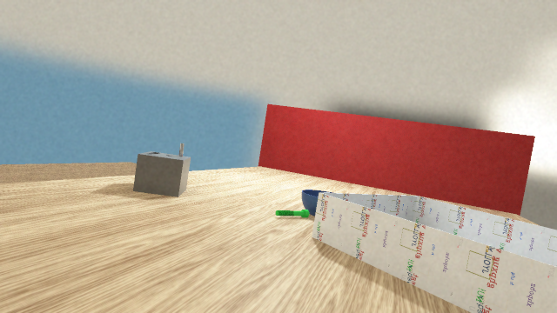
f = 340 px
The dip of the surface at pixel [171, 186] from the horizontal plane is 90°.
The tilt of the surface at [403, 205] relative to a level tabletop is 90°.
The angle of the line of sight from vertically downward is 87°.
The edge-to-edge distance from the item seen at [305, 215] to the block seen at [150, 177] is 188 millimeters.
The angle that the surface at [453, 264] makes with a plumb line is 0°.
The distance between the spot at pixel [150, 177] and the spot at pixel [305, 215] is 294 millimeters.
